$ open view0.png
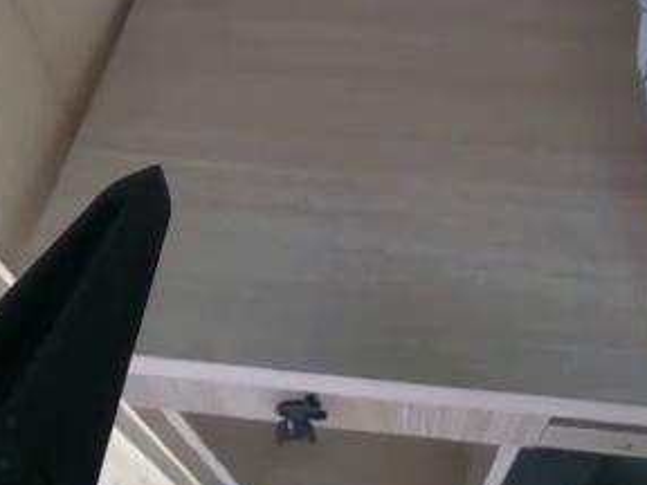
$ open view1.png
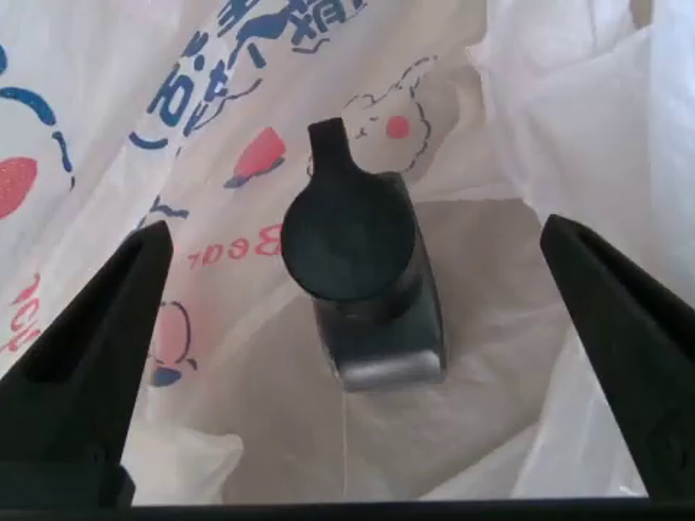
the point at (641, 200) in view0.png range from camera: 43.0 cm
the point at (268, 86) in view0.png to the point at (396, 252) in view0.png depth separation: 7.0 cm
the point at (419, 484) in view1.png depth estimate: 20.1 cm
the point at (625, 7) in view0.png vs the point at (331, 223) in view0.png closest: the point at (331, 223) in view0.png
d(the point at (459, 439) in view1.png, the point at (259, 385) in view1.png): 9.6 cm
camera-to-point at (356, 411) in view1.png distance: 22.1 cm
